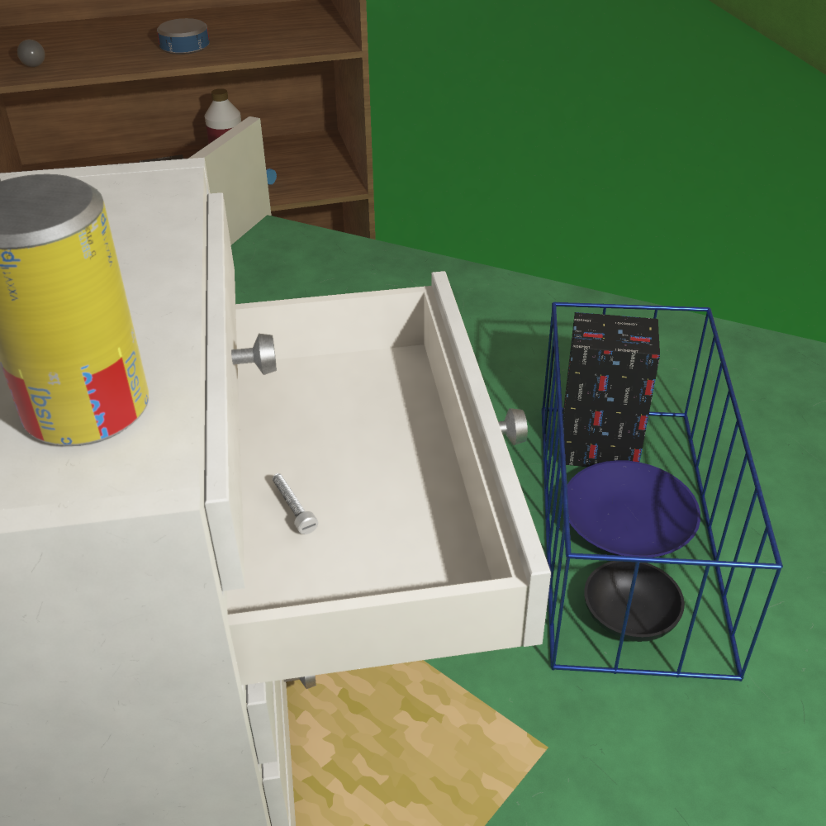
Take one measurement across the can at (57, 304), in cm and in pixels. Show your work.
True size: about 13.3 cm
Endpoints: (27, 175), (90, 444)
Size in the image = sqrt((90 - 27)^2 + (444 - 175)^2) = 276 px
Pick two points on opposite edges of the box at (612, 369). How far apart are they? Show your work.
True size: about 17.5 cm
Endpoints: (602, 462), (619, 316)
Size in the image = sqrt((619 - 602)^2 + (462 - 316)^2) = 147 px
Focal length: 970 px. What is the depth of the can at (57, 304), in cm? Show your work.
Distance = focal length * true size / size in the image = 970 * 13.3 / 276 = 46.7 cm
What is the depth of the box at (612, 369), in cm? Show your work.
Distance = focal length * true size / size in the image = 970 * 17.5 / 147 = 115.5 cm
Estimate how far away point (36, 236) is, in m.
0.419
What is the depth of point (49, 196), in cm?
44.4
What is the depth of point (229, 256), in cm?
73.6
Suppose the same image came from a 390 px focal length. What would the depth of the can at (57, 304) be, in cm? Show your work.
Distance = focal length * true size / size in the image = 390 * 13.3 / 276 = 18.8 cm
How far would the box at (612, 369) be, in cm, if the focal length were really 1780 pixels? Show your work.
Distance = focal length * true size / size in the image = 1780 * 17.5 / 147 = 211.9 cm
